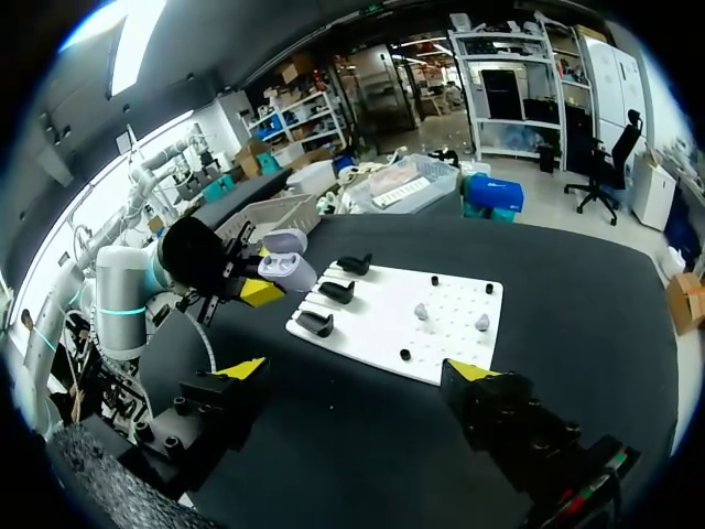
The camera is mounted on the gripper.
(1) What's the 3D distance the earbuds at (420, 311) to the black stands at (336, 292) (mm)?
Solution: 130
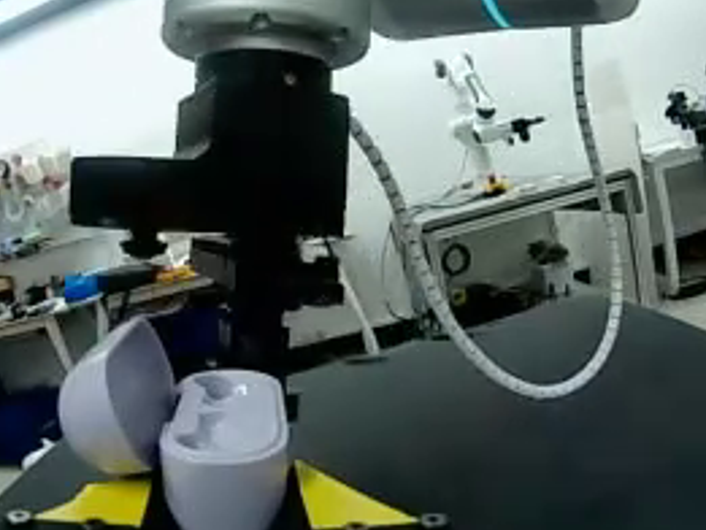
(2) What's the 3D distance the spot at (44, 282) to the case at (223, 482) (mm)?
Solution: 3423
